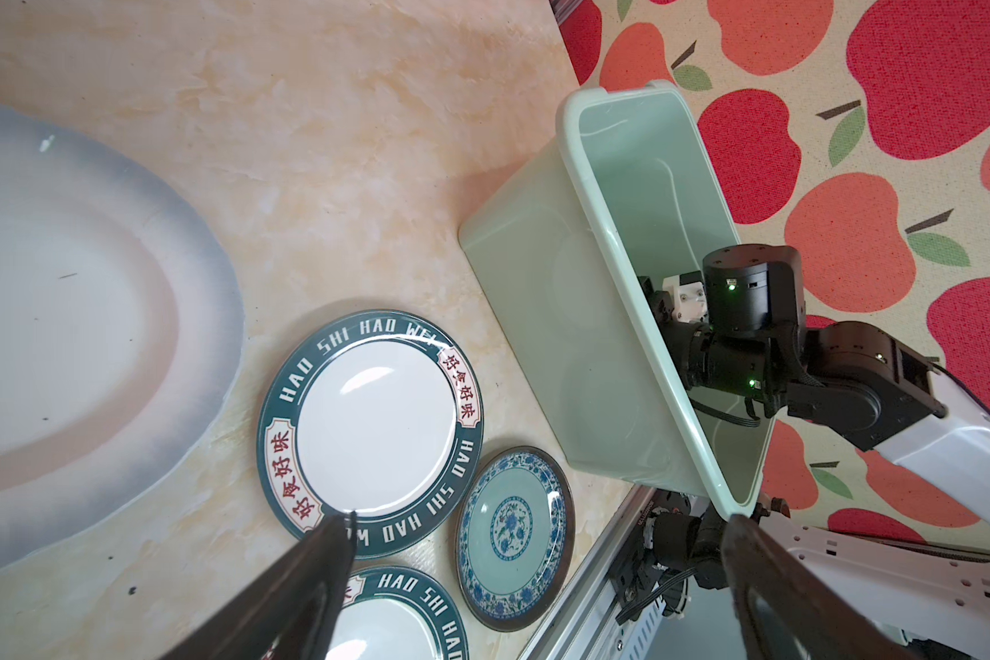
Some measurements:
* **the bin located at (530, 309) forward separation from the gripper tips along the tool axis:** 29 cm
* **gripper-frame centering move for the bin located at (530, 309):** 1 cm left / 8 cm down
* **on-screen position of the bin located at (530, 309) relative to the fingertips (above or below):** above
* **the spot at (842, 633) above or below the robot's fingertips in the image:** below
